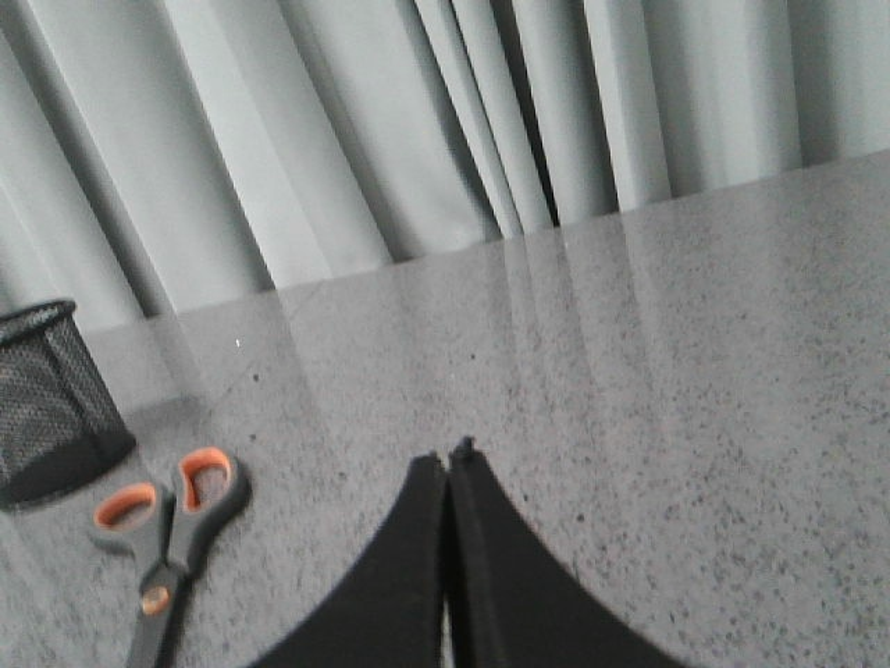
Does aligning the hand with the scissors seen at (141, 521) involve moving right?
no
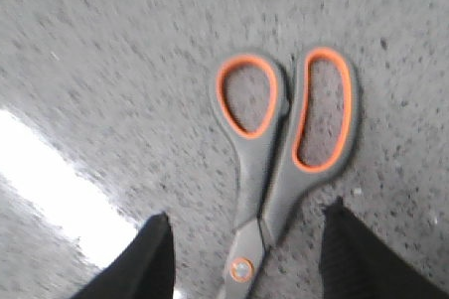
Does aligning the hand with the scissors seen at (271, 185) involve moving right?
yes
